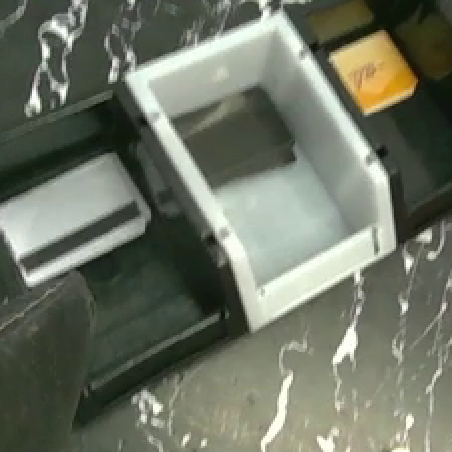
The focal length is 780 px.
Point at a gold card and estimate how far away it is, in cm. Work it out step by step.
Pixel: (373, 70)
Endpoints: (356, 41), (395, 104)
Apparent size = √((395 − 356)² + (104 − 41)²) = 74 px
Physical size ≈ 6.1 cm
Distance = focal length × physical size ÷ apparent size = 780 × 6.1 ÷ 74 = 64.3 cm
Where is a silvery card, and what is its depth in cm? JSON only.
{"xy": [70, 220], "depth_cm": 53.6}
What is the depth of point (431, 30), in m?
0.604
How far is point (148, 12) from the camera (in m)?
0.613
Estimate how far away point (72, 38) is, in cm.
59.0
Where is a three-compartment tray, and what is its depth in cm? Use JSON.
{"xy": [347, 166], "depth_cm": 54.2}
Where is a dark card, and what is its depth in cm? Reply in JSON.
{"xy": [231, 138], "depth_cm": 58.7}
